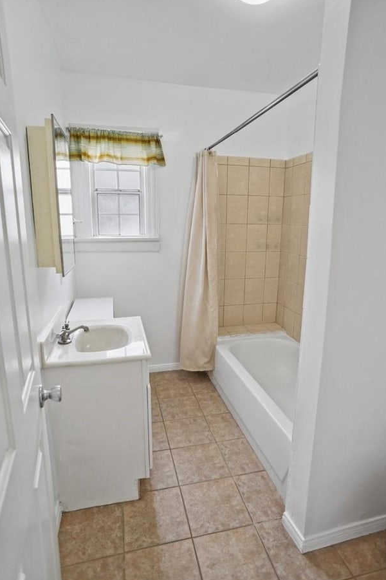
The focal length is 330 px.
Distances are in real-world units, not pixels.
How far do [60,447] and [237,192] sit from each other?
7.93 ft

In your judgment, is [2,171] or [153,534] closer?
[2,171]

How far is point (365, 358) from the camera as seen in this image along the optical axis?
1347 mm

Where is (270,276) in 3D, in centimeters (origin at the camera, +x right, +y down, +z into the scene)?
(76, -13, 326)

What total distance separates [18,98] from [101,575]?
199 centimetres

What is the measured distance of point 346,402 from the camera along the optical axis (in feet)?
4.49

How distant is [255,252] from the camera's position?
3175 mm

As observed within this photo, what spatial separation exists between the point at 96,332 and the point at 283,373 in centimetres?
164

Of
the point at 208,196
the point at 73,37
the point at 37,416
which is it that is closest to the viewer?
the point at 37,416

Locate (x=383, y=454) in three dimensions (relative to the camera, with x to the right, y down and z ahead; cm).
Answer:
(86, 74, 148)

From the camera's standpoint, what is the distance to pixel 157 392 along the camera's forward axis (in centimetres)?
279

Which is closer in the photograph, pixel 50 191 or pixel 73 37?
pixel 50 191

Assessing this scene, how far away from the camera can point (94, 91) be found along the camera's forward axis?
2.59m

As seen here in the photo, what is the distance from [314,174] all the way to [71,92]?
2156 millimetres

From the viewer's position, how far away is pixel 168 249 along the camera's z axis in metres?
2.97

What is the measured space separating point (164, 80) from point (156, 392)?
253cm

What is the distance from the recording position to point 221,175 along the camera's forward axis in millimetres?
2972

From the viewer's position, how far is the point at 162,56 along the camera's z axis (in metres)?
2.29

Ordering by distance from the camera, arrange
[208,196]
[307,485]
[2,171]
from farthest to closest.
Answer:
[208,196] > [307,485] > [2,171]

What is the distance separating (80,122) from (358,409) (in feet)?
8.81

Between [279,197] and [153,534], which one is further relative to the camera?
[279,197]

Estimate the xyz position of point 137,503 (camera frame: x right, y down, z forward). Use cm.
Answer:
(-29, 113, 173)

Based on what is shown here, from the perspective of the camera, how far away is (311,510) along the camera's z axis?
1435mm
